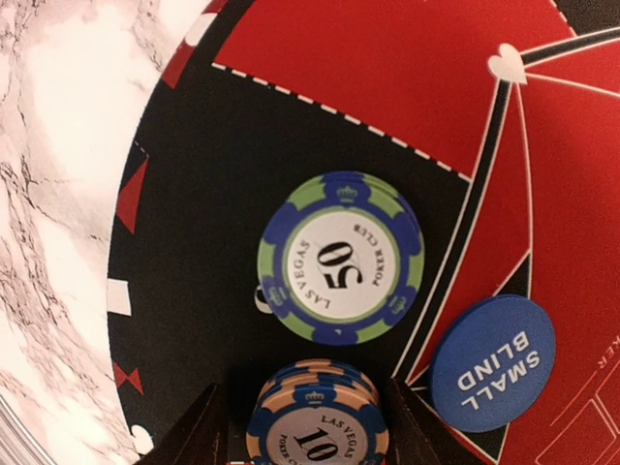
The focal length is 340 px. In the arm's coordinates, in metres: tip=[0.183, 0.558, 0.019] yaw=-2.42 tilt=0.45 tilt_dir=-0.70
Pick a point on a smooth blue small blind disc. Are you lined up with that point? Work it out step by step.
Smooth blue small blind disc: pixel (494, 363)
Spot straight below the gripper: (305, 399)
Gap right in the image ~ 0.060 m
Gap up in the image ~ 0.010 m
Image right, in the arm's axes = (cos(yaw), sin(yaw)) = (cos(-2.42), sin(-2.42)) = (-0.751, -0.661)
Image up, in the arm's axes = (-sin(yaw), cos(yaw)) = (0.661, -0.751)
Move = gap right * image right + gap up * image up = 0.060 * (-0.751, -0.661) + 0.010 * (0.661, -0.751) = (-0.038, -0.047) m
New position = tip + move = (0.183, 0.558) + (-0.038, -0.047) = (0.145, 0.511) m
Length of the move = sqrt((-0.038)**2 + (-0.047)**2) = 0.060 m
Lined up (within 0.02 m)? 0.060 >= 0.02, so no
